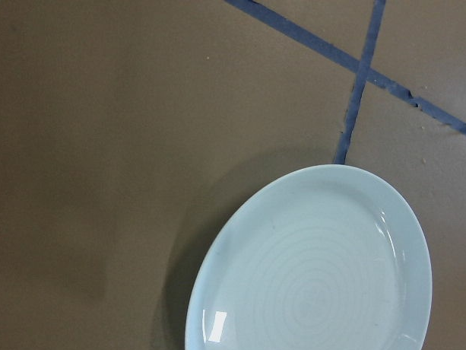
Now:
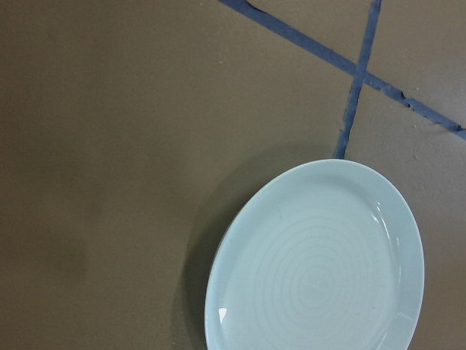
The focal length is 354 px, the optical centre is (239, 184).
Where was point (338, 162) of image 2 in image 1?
[338, 168]
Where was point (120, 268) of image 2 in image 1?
[93, 285]
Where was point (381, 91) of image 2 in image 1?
[387, 90]
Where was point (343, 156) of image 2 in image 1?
[343, 160]
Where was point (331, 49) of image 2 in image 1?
[332, 44]
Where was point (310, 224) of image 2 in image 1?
[307, 234]
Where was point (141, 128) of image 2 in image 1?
[118, 130]
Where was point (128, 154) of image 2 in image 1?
[103, 159]
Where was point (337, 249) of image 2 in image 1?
[336, 262]
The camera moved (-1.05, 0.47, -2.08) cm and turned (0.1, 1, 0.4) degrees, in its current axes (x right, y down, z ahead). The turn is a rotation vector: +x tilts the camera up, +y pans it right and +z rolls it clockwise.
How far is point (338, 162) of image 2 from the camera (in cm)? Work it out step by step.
In image 1: (338, 168)
Lens distortion: small
Corrected for the turn = (338, 168) rotated by (-0.1, -1, -0.4) degrees = (331, 168)
Parallax in x = 331 - 338 = -7 px, too small to triangulate
Depth by eye ≈ 24.6 cm
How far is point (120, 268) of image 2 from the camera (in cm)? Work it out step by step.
In image 1: (93, 285)
Lens distortion: small
Corrected for the turn = (93, 285) rotated by (-0.1, -1, -0.4) degrees = (86, 287)
Parallax in x = 86 - 120 = -34 px
Pixels from centre = 86 - 239 = -153 px
Depth = (focal length * move right - pixels from centre * move ahead) / parallax = (354 * (-1.05) - (-153) * (-2.08)) / (-34) = (-371.7 - 318.24) / (-34) = -689.94 / (-34) = 20.3 cm
